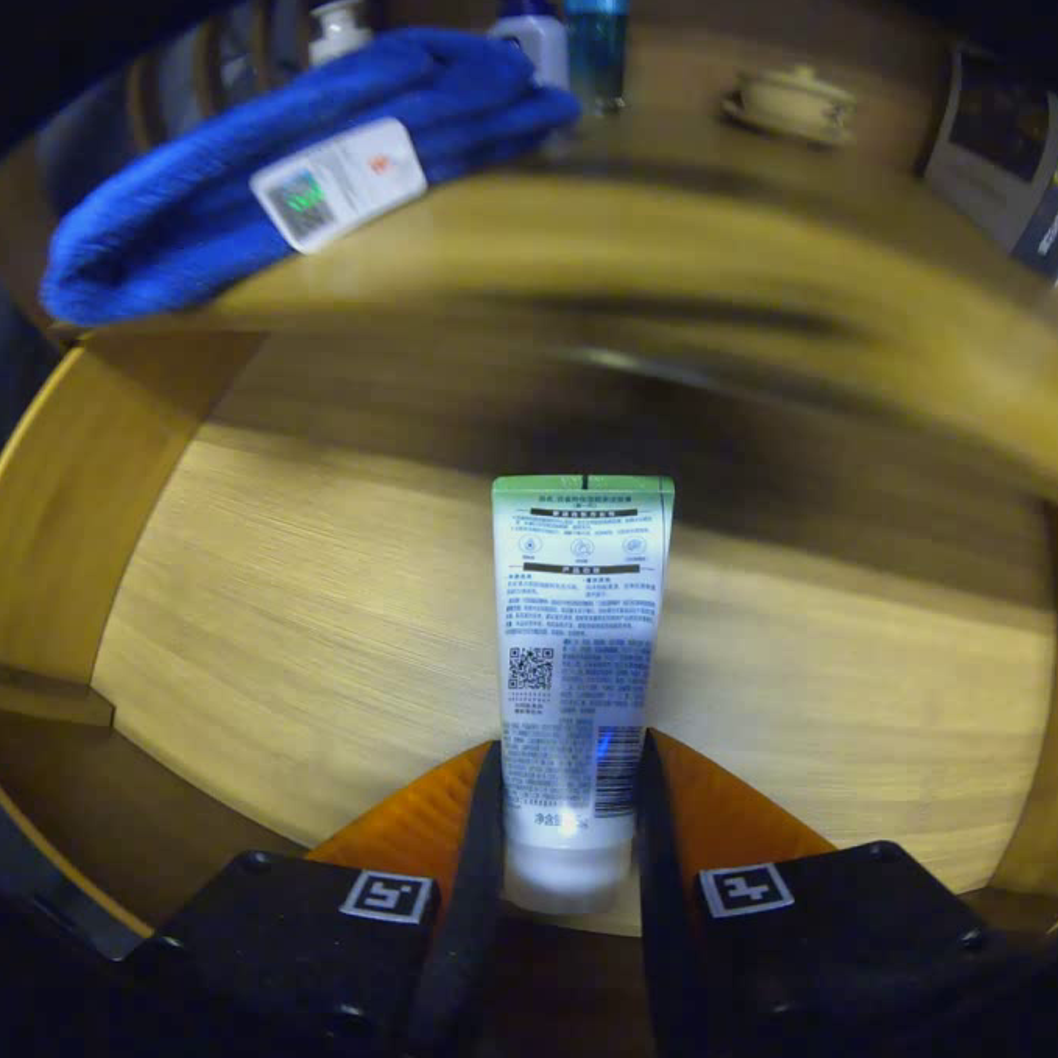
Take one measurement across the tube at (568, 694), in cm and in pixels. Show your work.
Physical span ≈ 3.3 cm
Endpoints: (502, 694), (647, 694)
Span in the image = 647 − 502 = 145 px
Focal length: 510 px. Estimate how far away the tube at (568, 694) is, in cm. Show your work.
Depth = focal length × physical span / span in the image = 510 × 3.3 / 145 = 11.6 cm
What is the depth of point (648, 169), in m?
0.155
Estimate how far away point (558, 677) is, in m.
0.110
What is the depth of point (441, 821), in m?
0.092
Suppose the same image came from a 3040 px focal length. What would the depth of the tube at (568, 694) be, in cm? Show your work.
Depth = focal length × physical span / span in the image = 3040 × 3.3 / 145 = 69.2 cm
